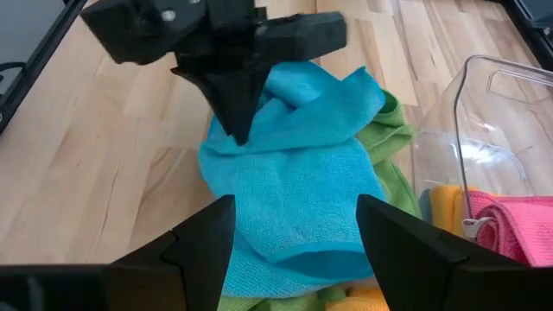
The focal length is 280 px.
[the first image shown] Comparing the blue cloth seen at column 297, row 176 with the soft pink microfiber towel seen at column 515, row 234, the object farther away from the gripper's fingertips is the soft pink microfiber towel.
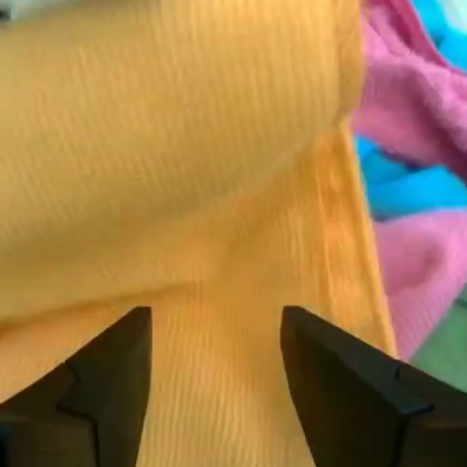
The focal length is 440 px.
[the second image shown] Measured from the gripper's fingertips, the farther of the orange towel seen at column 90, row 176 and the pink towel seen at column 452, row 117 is the pink towel.
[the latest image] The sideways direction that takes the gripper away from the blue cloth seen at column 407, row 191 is left.
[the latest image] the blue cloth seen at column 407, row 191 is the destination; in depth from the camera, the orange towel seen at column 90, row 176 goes farther
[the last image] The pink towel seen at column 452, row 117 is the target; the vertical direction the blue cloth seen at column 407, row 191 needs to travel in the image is up.
